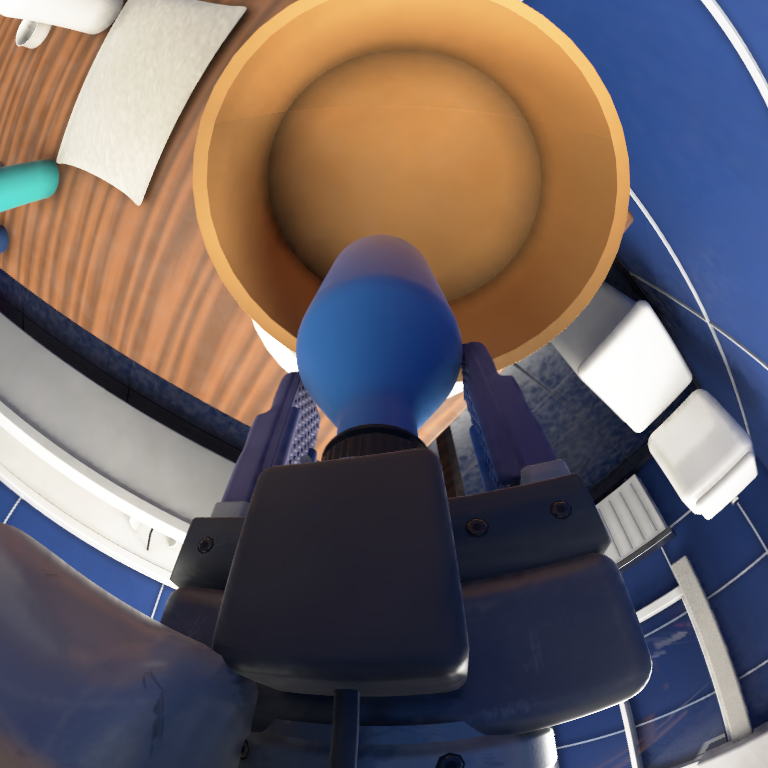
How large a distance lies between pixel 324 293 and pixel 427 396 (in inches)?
2.20

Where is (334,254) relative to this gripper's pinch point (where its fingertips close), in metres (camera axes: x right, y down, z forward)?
(-0.057, -0.145, 0.221)

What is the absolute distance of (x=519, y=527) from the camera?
62 millimetres

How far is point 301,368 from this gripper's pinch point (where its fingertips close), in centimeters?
4.1

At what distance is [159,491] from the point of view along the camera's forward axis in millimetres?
1204

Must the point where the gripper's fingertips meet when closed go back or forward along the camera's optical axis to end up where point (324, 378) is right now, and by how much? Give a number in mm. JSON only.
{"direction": "back", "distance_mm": 42}

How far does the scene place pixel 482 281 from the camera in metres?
0.396

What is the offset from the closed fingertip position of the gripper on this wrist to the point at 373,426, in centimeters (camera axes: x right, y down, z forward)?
(-0.3, 1.1, -7.3)

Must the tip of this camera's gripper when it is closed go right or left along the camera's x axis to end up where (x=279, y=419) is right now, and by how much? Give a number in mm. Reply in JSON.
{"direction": "left", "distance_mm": 39}

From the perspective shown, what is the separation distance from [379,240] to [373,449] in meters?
0.152

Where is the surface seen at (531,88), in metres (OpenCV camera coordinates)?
(0.135, -0.270, 0.225)

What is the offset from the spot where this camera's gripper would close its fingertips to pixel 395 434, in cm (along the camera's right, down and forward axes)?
(0.2, 1.3, -7.3)

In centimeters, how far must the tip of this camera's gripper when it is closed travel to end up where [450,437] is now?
96.1

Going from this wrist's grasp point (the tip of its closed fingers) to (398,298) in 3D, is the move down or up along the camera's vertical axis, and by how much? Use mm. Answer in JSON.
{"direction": "up", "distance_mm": 29}

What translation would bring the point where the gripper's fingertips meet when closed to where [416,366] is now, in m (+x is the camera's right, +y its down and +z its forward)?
(0.009, -0.005, -0.047)

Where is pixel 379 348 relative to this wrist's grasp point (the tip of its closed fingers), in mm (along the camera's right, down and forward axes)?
(-2, -11, -48)

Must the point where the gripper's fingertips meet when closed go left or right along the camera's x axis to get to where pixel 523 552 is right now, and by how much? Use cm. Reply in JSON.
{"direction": "right", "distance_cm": 2.5}

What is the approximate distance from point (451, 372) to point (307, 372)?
5.3cm

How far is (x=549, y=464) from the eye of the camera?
0.271 feet

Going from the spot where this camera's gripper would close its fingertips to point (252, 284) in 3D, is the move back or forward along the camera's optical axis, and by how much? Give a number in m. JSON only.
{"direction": "forward", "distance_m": 0.100}
